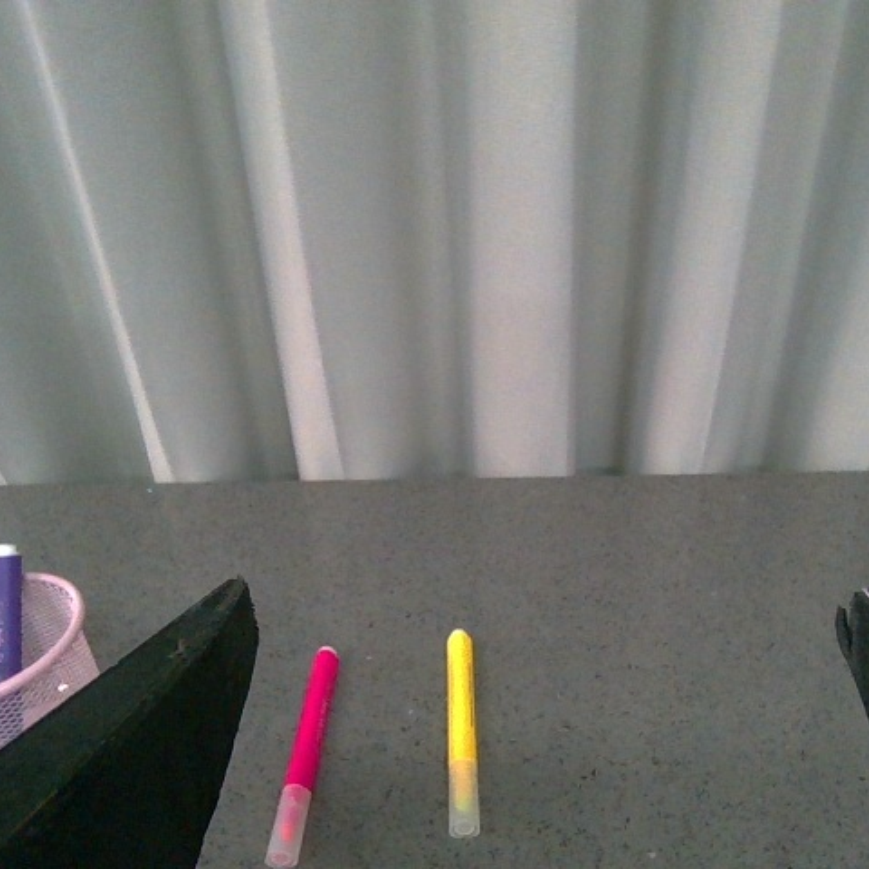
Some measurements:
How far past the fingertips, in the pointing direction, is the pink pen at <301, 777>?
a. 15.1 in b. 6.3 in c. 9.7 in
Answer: b. 6.3 in
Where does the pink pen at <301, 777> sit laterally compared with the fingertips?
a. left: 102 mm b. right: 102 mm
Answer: a. left: 102 mm
